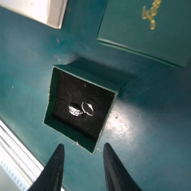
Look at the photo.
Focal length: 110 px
camera to point (110, 111) longer than camera to the open box at (51, 99)?
No
Which is nearer to us in this shot, point (137, 63) or point (180, 23)? Reply in plain English.
Pretty sure it's point (180, 23).
Find the depth of point (52, 80). Measure in millimeters. Reply in plain English.
Approximately 138 millimeters.
What's the as-the-crow-flies distance from the open box at (51, 99) to point (180, 23), in millimeters? Reply in plain English.
Approximately 156 millimeters.
Is point (61, 49) or is point (133, 18) the farther one from the camera? Reply in plain English.
Point (61, 49) lies farther out.
